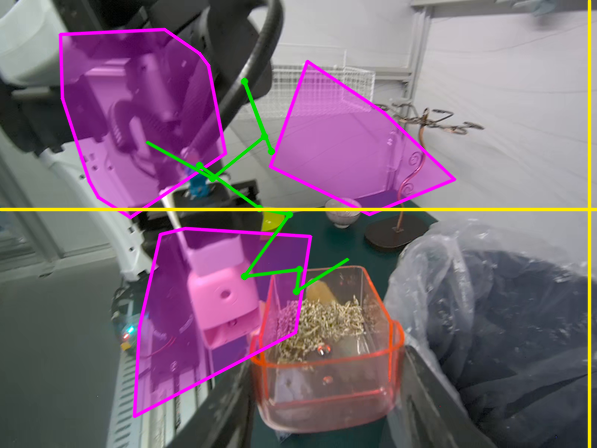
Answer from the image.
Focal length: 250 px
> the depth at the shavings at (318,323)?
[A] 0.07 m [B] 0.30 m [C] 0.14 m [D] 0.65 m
C
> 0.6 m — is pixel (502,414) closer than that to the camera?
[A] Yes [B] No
A
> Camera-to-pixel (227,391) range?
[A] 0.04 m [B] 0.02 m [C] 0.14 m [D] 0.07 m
D
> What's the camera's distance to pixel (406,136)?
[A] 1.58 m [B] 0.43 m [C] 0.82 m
C
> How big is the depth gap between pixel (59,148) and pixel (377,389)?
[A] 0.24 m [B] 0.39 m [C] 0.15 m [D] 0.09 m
A
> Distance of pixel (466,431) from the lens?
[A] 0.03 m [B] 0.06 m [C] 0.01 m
B
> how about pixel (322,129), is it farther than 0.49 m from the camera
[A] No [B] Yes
B
